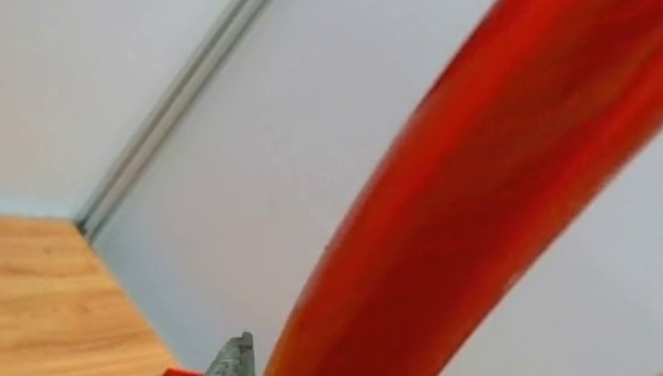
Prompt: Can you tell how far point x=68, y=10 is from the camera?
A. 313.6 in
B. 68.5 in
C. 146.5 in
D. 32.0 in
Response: D. 32.0 in

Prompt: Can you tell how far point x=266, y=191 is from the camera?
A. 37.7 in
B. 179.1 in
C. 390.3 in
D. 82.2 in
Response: A. 37.7 in

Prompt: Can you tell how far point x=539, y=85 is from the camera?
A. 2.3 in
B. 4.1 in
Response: A. 2.3 in

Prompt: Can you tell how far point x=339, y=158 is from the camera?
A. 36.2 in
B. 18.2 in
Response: A. 36.2 in

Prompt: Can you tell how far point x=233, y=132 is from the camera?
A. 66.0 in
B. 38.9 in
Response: B. 38.9 in

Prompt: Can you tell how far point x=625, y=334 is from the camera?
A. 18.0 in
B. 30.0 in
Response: B. 30.0 in

